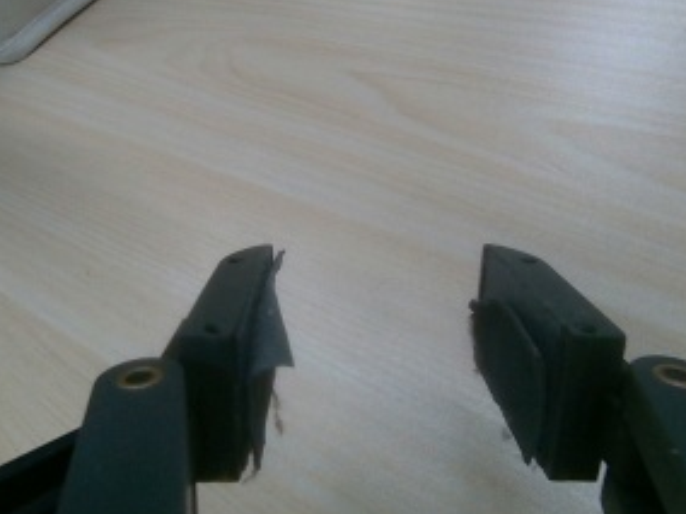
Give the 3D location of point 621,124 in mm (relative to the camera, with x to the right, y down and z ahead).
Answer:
(97, -46, 184)

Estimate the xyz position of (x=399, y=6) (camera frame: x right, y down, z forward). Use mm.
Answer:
(27, -119, 248)

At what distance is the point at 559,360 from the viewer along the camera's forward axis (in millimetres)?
72

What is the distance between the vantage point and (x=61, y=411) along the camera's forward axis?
0.158m

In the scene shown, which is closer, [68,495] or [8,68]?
[68,495]

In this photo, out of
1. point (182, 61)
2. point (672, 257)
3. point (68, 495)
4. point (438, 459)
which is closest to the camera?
point (68, 495)

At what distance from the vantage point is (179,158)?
8.45 inches

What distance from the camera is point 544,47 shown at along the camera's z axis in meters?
0.214

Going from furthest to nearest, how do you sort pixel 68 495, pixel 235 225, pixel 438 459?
1. pixel 235 225
2. pixel 438 459
3. pixel 68 495

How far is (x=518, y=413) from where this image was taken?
0.084 metres

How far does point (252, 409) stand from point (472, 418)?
0.080 meters

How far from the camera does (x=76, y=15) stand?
30.3 centimetres

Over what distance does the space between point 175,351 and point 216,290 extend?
0.015 m

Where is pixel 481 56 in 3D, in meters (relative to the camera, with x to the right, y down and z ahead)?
(0.057, -0.083, 0.217)

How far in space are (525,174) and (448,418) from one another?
3.46 inches

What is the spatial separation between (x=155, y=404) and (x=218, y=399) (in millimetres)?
11

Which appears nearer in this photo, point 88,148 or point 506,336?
point 506,336

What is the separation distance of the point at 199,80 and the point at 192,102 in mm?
15

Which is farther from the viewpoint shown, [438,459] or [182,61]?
[182,61]

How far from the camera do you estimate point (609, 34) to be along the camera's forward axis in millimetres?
211

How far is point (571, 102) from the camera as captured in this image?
194 mm

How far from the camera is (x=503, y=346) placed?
89 mm
